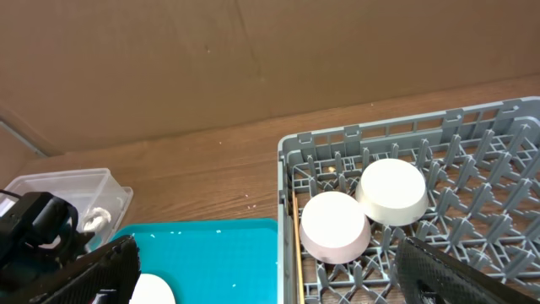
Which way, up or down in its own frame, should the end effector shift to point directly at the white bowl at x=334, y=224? down
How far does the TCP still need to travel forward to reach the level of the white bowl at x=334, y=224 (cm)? about 26.8 cm
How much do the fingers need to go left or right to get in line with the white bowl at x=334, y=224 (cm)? right: 10.2 cm
